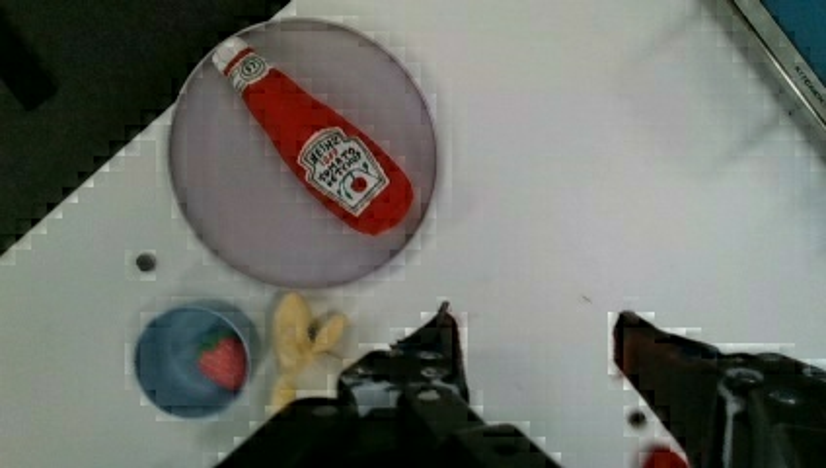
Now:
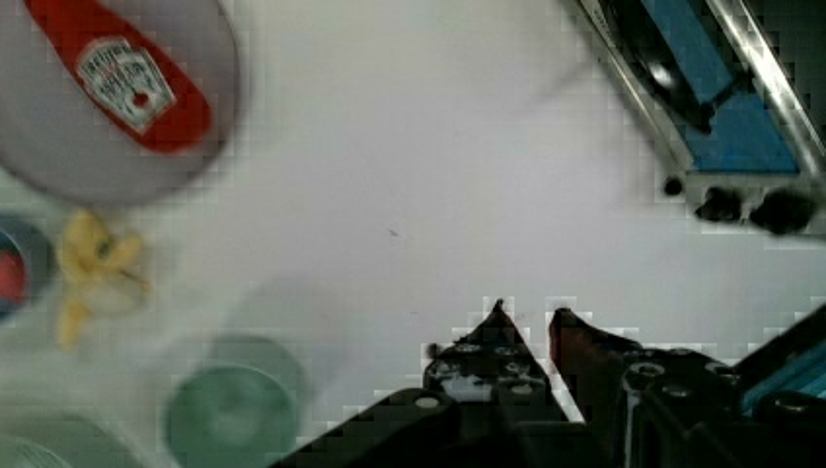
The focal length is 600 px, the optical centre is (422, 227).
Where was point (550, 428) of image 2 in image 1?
on the gripper
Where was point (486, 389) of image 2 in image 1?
on the gripper
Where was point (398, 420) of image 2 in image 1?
on the gripper
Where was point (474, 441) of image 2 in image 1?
on the gripper
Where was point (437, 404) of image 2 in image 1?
on the gripper
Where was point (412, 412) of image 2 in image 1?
on the gripper
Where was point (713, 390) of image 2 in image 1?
on the gripper
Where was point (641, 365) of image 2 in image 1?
on the gripper
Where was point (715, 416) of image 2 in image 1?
on the gripper
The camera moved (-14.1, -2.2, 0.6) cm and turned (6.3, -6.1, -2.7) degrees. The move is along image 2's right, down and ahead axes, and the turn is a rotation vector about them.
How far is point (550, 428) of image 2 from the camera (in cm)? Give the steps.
Same point in image 1: it moves with the camera, so can't triangulate
Estimated depth ≈ 8.7 cm
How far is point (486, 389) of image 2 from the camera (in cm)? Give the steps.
Same point in image 1: it moves with the camera, so can't triangulate
Estimated depth ≈ 11.3 cm
